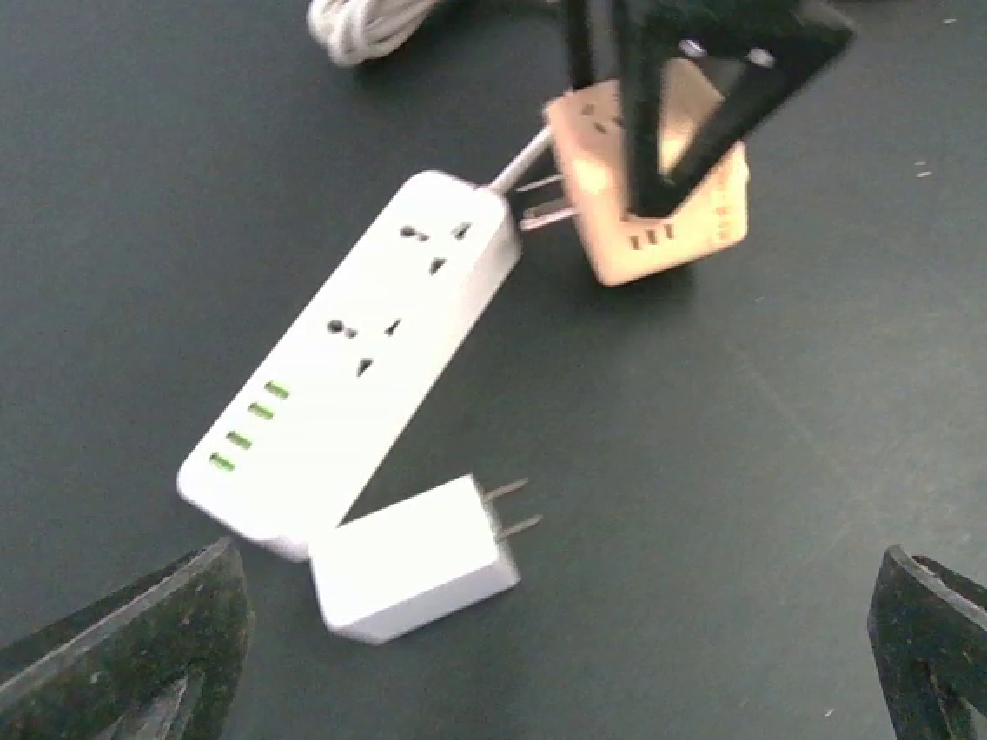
Suppose the power strip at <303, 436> gets nudged to the left in the picture; would it end up more centred?
=> No
Sliding a ruler held flat across the picture from its bottom edge upward, which of the white socket block at <404, 567> or the power strip does the ruler reach first?
=> The white socket block
